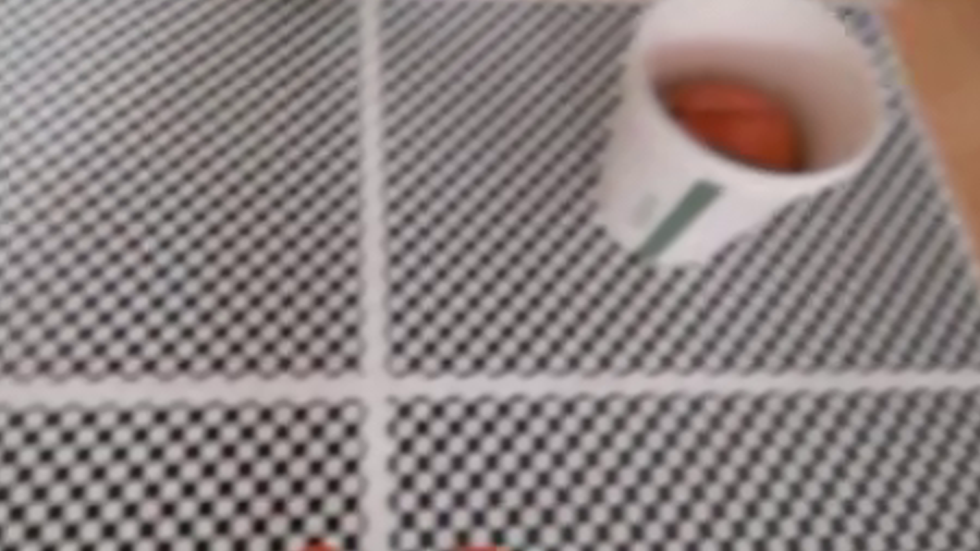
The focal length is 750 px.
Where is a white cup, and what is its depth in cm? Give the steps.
Pixel: (676, 199)
Endpoints: (658, 2), (775, 211)
Size in pixels = sqrt((775 - 658)**2 + (211 - 2)**2) = 240 px
Real size ~ 8.8 cm
Depth = focal length * real size / size in pixels = 750 * 8.8 / 240 = 27.5 cm
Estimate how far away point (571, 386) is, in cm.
31.4
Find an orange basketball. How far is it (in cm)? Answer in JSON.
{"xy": [735, 118], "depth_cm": 31.4}
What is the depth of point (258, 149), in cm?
34.2
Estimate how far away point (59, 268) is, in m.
0.309
